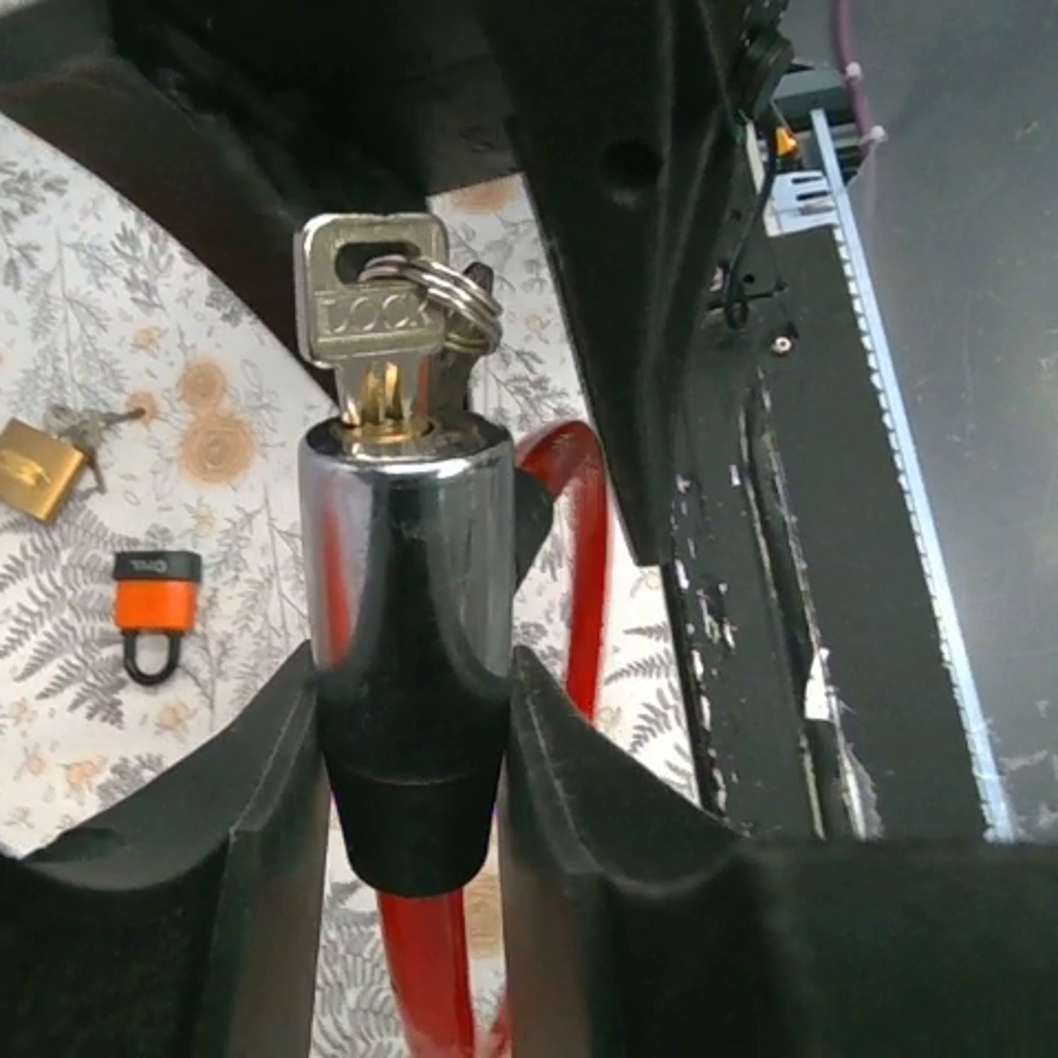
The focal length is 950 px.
* **true width of the cylinder near (x=411, y=574):** 2.3cm.
* **estimated depth of the key near (x=371, y=325):** 10.0cm.
* **line length the key near (x=371, y=325) to the cylinder near (x=411, y=574):** 2.6cm.
